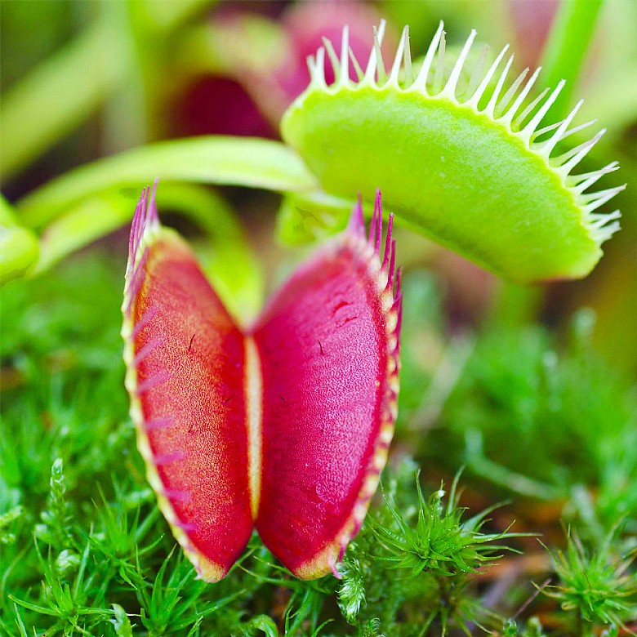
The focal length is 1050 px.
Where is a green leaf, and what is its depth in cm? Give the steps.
Pixel: (172, 167)
Edges: (18, 204), (297, 155)
Apparent size = sqrt((297 - 18)**2 + (204 - 155)**2) = 283 px
Actual size ~ 2.3 cm
Distance from the camera = focal length * actual size / apparent size = 1050 * 2.3 / 283 = 8.5 cm
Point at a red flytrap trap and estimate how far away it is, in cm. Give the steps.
Pixel: (263, 396)
Edges: (155, 184), (292, 572)
Apparent size = sqrt((292 - 155)**2 + (572 - 184)**2) = 411 px
Actual size ~ 2.6 cm
Distance from the camera = focal length * actual size / apparent size = 1050 * 2.6 / 411 = 6.6 cm
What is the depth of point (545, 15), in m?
0.11
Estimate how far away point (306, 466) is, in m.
0.07
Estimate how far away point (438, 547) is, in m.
0.07
